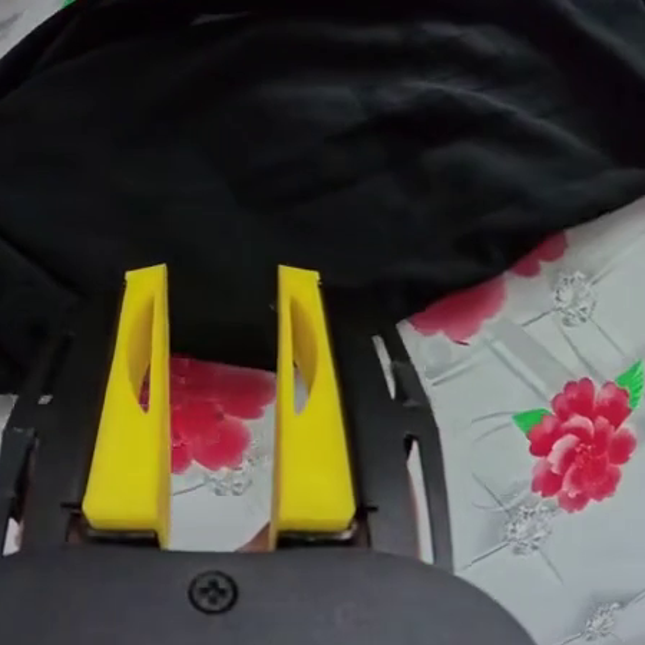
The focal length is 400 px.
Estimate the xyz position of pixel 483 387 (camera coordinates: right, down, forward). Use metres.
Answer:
(0.092, 0.037, 0.224)

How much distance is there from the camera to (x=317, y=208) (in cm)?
22.8

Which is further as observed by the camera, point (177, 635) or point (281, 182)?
point (281, 182)

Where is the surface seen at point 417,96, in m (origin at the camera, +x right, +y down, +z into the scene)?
(0.064, -0.129, 0.218)

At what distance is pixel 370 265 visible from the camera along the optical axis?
224mm

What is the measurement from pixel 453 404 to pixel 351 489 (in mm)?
171

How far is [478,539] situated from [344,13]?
333 mm

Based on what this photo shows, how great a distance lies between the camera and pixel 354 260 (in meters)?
0.225

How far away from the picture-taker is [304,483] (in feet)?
0.224

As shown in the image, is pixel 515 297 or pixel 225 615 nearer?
pixel 225 615

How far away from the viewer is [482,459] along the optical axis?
222mm

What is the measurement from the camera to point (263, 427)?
0.234m

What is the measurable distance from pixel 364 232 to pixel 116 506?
197 mm

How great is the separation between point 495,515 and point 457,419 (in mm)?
63

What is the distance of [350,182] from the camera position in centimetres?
22.8

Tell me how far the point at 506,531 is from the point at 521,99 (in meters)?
0.256

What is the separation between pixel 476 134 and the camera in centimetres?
22.2

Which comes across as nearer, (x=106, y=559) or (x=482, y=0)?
(x=106, y=559)

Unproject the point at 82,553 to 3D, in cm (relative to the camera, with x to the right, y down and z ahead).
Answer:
(-3.0, 3.4, 4.4)

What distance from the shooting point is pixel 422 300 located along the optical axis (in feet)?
0.740

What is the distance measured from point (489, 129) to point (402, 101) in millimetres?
56
